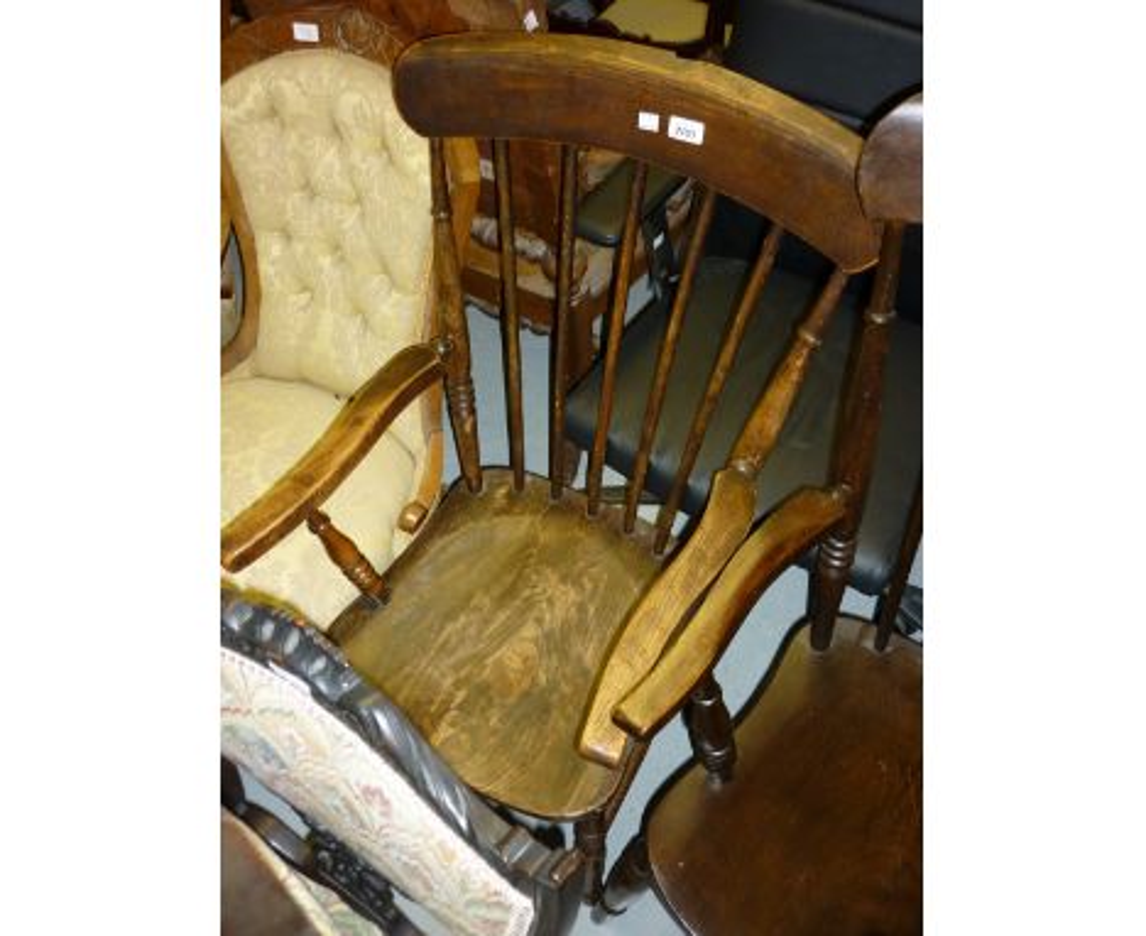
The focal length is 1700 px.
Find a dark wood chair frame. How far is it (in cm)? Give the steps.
Position in the image: (738, 167)
Opposite edges: (598, 895), (635, 50)
Size in the image = √((635 − 598)² + (895 − 50)²) = 846 px
True size ≈ 90.0 cm
Depth = focal length × true size / size in the image = 1700 × 90.0 / 846 = 180.9 cm
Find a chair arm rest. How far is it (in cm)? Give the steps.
Position in the image: (667, 608)
Opposite edges: (581, 753), (745, 474)
Size in the image = √((745 − 581)² + (753 − 474)²) = 324 px
True size ≈ 33.8 cm
Depth = focal length × true size / size in the image = 1700 × 33.8 / 324 = 177.3 cm
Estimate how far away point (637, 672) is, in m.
1.73
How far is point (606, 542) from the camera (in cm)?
217.1
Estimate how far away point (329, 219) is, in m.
2.24
